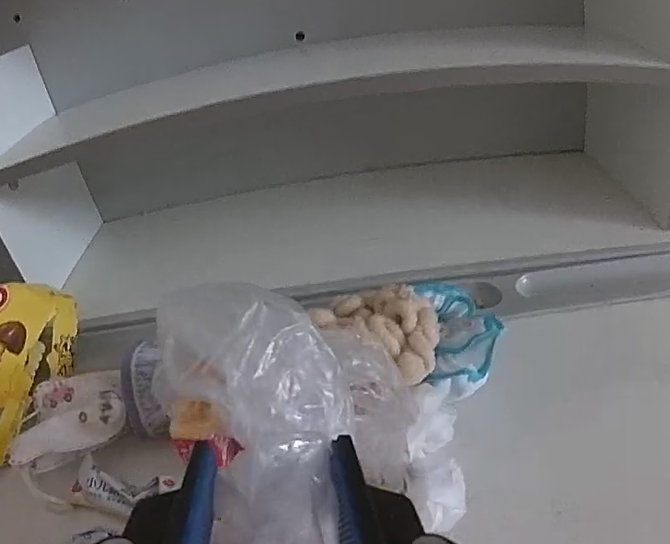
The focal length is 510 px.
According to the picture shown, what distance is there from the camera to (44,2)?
1.107 ft

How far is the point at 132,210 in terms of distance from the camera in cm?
45.8

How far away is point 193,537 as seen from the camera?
77 mm

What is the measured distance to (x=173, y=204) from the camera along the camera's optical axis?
0.46m

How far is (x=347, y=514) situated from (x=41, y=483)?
0.688ft

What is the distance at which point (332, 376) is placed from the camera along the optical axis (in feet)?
0.47

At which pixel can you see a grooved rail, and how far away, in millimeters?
(600, 281), 285 millimeters

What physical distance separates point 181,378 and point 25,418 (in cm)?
18.2

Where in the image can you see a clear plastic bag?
(263, 388)

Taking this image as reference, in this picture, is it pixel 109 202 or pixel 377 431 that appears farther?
pixel 109 202

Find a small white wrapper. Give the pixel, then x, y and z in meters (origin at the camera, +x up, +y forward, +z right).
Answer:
(103, 489), at (-0.101, 0.204, -0.107)

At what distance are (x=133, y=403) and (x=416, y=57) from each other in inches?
10.02

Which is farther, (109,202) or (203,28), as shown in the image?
(109,202)

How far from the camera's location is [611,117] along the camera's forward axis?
0.37 m

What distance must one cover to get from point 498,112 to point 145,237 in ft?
1.07

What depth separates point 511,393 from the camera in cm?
23.0

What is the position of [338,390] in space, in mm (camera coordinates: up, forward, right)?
(-34, 143, 1)

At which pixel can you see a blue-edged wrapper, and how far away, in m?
[469,330], 0.221 m

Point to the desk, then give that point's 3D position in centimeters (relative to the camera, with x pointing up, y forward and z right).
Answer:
(641, 454), at (-7.6, 18.8, 14.2)

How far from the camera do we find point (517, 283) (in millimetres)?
295

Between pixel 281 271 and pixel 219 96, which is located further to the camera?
pixel 281 271

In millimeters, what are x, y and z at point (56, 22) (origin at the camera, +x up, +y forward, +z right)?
(224, 350, -228)
